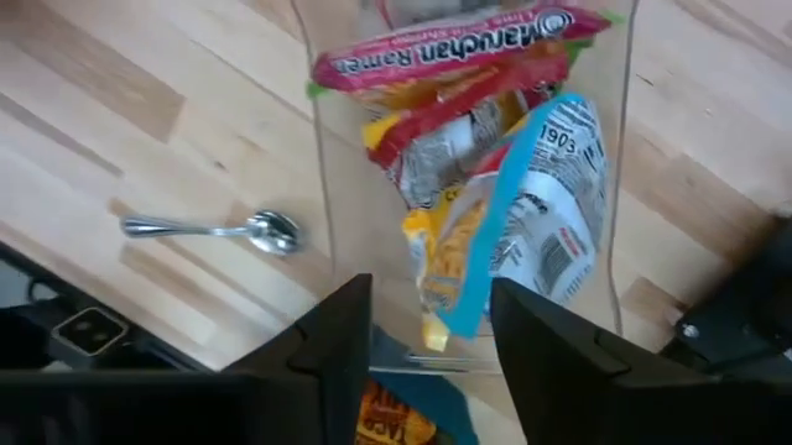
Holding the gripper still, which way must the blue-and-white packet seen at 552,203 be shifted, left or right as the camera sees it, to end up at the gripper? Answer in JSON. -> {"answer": "left"}
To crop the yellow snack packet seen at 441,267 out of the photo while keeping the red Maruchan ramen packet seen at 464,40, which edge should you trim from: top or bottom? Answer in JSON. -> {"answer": "bottom"}
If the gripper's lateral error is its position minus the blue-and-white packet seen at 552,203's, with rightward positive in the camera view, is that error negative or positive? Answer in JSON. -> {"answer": "negative"}
